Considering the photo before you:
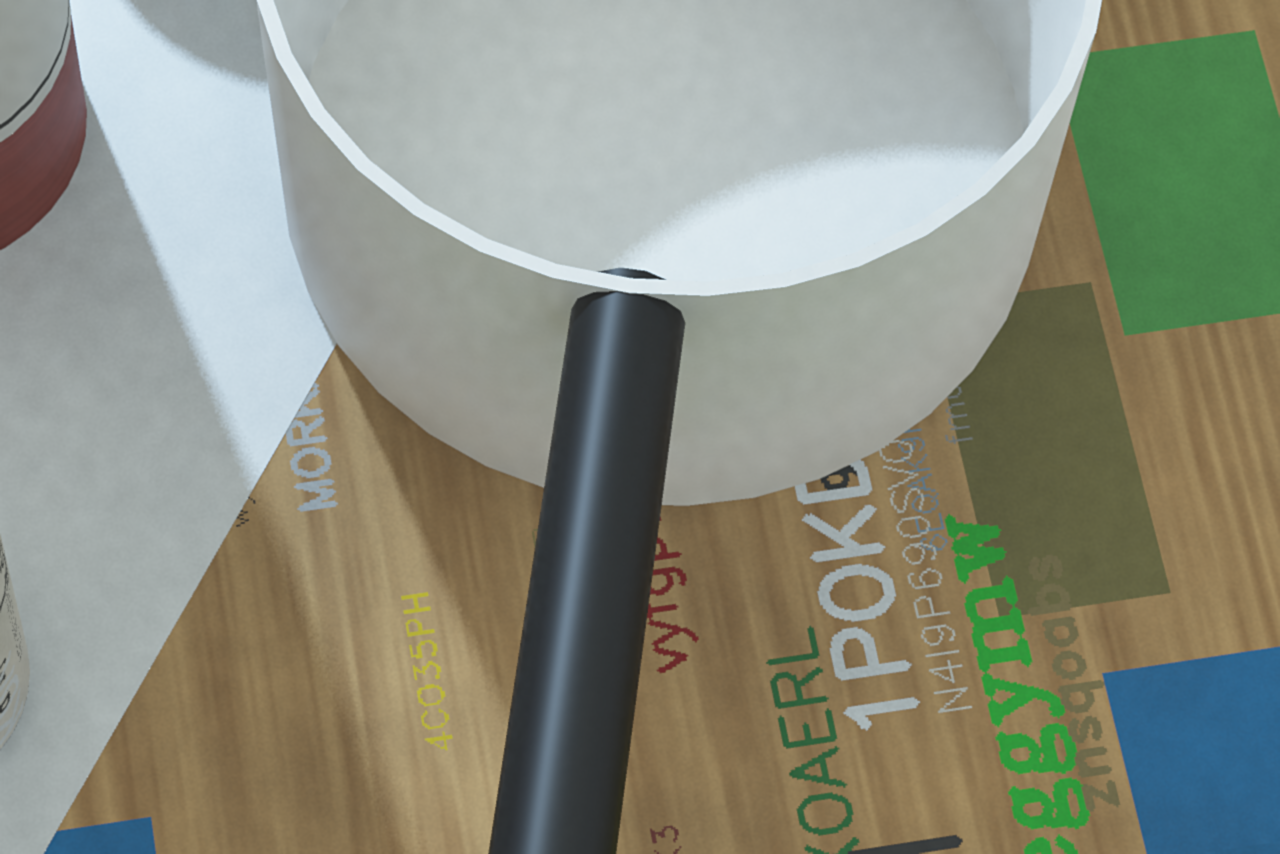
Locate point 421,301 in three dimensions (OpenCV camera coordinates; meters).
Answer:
(-0.043, -0.025, 0.833)

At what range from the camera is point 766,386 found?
83.5 centimetres

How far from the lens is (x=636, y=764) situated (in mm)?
854

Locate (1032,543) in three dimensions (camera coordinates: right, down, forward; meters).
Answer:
(0.082, 0.024, 0.880)

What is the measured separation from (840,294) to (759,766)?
10.6cm

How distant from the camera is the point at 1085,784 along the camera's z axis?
2.806ft

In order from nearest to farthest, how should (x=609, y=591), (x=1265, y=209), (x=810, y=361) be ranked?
(x=609, y=591)
(x=810, y=361)
(x=1265, y=209)

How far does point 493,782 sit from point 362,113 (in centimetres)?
15.8

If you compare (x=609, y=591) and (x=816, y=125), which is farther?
(x=816, y=125)

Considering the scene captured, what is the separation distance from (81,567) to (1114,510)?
215 millimetres

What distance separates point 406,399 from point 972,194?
0.459 ft

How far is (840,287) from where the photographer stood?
2.641 feet

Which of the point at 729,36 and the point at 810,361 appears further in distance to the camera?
the point at 729,36

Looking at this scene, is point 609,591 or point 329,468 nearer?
point 609,591

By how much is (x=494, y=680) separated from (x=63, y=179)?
14.8 centimetres

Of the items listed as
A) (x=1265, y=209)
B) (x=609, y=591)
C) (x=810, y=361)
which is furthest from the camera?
(x=1265, y=209)

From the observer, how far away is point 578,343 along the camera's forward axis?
792mm

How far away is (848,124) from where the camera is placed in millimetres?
920

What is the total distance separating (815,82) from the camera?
92.5 cm

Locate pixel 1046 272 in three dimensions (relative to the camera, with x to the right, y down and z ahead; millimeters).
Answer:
(88, -33, 910)

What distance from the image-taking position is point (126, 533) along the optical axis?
87.4 centimetres

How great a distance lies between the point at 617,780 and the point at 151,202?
0.756 feet

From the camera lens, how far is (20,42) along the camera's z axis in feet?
2.785
